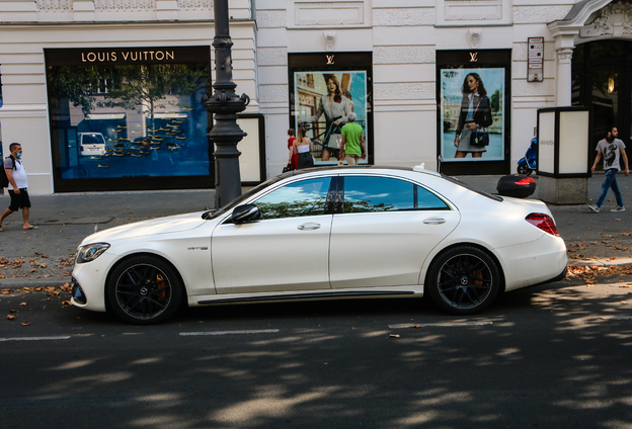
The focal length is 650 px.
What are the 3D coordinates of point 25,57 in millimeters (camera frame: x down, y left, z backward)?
(-4156, 7657, -17251)

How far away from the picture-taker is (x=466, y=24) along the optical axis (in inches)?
738

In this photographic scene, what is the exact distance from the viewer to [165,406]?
4.26 m

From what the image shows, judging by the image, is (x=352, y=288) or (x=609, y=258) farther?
(x=609, y=258)

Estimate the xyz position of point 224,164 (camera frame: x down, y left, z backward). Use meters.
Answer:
(-0.67, 1.23, -8.76)

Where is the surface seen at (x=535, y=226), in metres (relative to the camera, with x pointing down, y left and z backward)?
(0.11, -2.12, -6.33)

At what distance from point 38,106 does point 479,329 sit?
15.0 m

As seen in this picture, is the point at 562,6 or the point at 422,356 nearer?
the point at 422,356

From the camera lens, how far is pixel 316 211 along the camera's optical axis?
626cm

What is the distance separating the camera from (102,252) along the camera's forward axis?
6.14 metres

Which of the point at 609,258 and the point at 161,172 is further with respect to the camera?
the point at 161,172

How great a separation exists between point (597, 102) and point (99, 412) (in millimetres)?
19487

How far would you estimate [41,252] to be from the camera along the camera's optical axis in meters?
9.86

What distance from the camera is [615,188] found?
12.4 m

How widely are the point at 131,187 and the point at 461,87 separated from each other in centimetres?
988

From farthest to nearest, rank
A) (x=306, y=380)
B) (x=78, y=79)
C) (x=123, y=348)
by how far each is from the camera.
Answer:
(x=78, y=79)
(x=123, y=348)
(x=306, y=380)

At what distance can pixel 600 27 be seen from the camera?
758 inches

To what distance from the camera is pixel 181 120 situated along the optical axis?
18.1m

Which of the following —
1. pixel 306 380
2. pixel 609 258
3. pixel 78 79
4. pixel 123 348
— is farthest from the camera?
pixel 78 79

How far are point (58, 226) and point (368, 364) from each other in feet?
29.8

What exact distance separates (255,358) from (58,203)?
1186cm

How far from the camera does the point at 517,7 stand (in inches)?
739

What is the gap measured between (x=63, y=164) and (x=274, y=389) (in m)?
15.2
